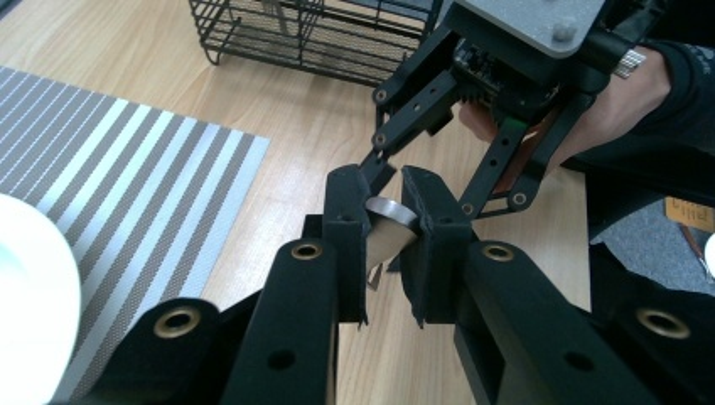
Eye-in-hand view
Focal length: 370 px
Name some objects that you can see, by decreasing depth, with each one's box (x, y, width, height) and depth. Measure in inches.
black wire basket: [189, 0, 253, 86], 15.4 in
gray striped placemat: [0, 68, 268, 334], 11.6 in
white plate: [0, 194, 81, 209], 9.1 in

